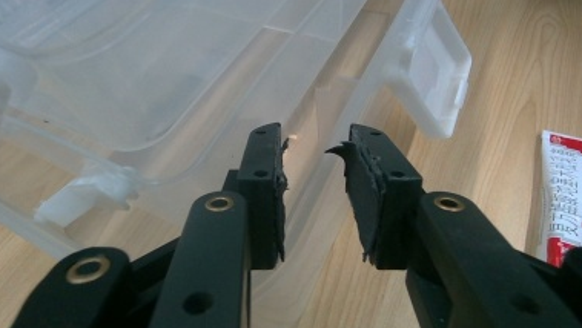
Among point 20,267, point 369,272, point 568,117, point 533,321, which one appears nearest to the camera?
point 533,321

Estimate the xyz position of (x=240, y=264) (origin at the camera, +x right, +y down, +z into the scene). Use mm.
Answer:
(-9, 17, 58)

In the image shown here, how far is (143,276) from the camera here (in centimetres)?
6.9

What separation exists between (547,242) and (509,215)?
1.04 inches

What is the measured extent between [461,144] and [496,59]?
10.2 centimetres

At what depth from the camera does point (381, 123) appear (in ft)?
0.80

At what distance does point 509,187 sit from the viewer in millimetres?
202

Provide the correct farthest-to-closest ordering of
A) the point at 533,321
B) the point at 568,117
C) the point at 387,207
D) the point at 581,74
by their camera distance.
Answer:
the point at 581,74, the point at 568,117, the point at 387,207, the point at 533,321

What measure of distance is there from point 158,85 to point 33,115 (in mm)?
105

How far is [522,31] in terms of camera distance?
287 mm

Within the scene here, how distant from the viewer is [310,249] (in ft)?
0.63

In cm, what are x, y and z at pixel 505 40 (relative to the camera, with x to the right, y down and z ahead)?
(18.5, -10.7, 28.2)

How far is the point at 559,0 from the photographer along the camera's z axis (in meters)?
0.31

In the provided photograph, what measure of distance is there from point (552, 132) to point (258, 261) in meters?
0.23

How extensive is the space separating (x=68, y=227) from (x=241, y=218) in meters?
0.20

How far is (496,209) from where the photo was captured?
0.20m

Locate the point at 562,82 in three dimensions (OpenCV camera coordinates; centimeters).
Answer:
(20.6, -6.2, 24.8)

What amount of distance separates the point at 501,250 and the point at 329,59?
0.26 m

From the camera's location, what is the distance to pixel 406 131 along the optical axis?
0.24 metres

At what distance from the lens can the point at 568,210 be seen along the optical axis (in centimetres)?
17.4

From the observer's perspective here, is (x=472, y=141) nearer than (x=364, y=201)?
No

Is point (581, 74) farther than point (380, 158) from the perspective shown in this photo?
Yes

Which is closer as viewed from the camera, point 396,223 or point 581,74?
point 396,223
